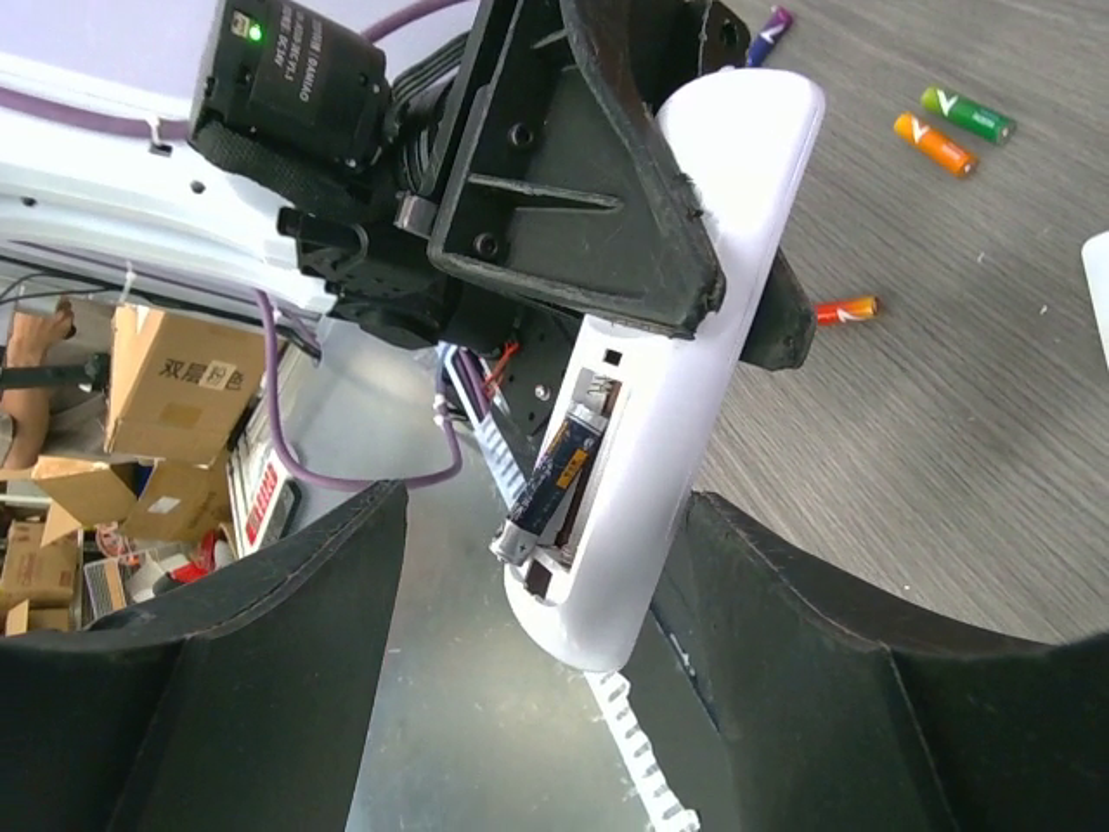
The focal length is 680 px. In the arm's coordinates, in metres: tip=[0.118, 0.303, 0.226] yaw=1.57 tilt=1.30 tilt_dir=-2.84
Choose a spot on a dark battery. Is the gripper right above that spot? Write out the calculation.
Dark battery: at (572, 449)
Going straight down, the gripper lands at: (589, 504)
Error right in the picture: about -0.002 m
Error up in the picture: about 0.013 m
Picture right, in the arm's axes = (cos(yaw), sin(yaw)) = (cos(1.57), sin(1.57)) = (0.001, 1.000)
Picture up, in the arm's axes = (-sin(yaw), cos(yaw)) = (-1.000, 0.001)
Move = error right * picture right + error up * picture up = -0.002 * (0.001, 1.000) + 0.013 * (-1.000, 0.001) = (-0.013, -0.002) m
New position = tip + move = (0.118, 0.303) + (-0.013, -0.002) = (0.105, 0.301) m
Length of the move = sqrt((-0.013)^2 + (-0.002)^2) = 0.013 m
Lined up (within 0.02 m)? 0.013 < 0.02, so yes
